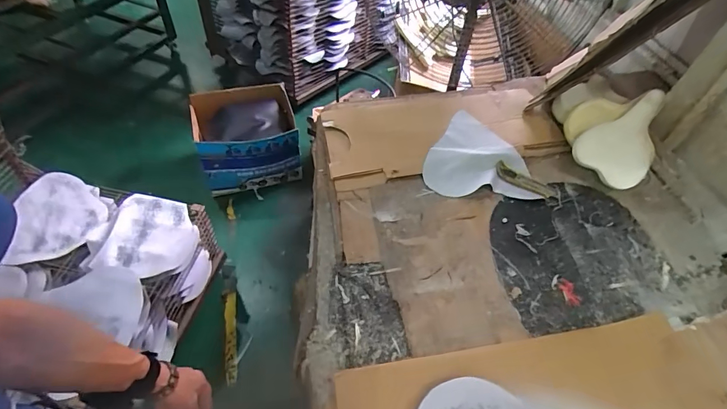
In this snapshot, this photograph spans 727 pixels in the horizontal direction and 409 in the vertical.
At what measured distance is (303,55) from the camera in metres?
2.16

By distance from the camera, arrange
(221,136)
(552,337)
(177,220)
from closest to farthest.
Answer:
(552,337) → (177,220) → (221,136)

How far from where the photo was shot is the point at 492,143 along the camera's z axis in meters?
1.00

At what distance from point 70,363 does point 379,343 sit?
1.515 ft

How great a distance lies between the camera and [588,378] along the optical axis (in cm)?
67.6

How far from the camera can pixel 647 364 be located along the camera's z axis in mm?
679

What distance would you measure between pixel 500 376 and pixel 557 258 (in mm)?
292

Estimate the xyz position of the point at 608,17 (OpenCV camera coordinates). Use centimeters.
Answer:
(93.3, -71.2, 146.7)

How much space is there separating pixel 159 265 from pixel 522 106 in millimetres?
1169

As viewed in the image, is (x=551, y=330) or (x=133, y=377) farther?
(x=551, y=330)

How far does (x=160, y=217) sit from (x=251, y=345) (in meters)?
0.57

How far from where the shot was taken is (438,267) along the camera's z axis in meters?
0.82

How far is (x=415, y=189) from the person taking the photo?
0.94 metres

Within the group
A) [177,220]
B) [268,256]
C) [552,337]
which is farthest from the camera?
[268,256]

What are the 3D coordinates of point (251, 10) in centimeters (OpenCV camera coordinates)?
(-60.0, -104.6, 210.9)

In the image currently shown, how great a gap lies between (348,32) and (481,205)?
1.82 metres

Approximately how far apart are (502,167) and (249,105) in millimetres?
1332

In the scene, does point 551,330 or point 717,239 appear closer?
point 551,330

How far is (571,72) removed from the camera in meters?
0.95

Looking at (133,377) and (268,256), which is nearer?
(133,377)

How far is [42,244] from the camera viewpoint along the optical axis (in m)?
1.25

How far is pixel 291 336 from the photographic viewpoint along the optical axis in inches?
59.80

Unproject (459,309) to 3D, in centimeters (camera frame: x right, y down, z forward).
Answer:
(18.5, 20.1, 77.1)
